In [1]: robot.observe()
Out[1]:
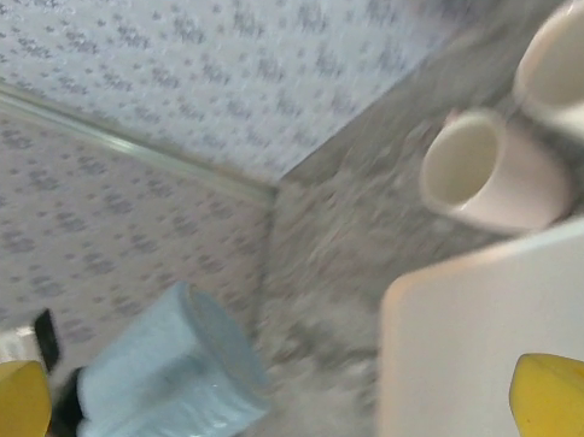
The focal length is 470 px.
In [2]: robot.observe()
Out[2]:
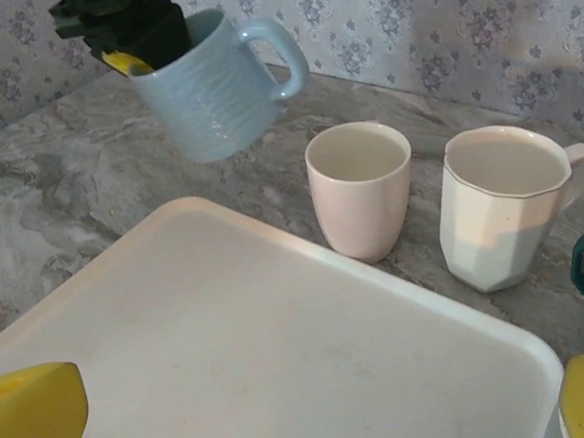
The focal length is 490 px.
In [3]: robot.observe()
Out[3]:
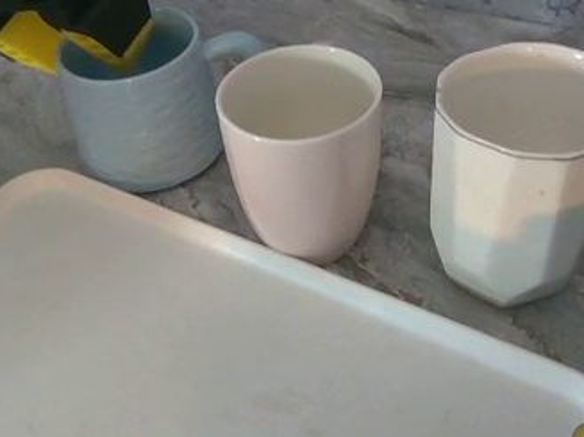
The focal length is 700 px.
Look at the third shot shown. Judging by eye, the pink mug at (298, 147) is 12.5 inches from the camera.
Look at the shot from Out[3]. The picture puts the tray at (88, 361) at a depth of 14.1 inches.
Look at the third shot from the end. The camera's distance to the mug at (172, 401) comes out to 10.4 inches.
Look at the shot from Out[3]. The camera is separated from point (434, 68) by 20.7 inches.
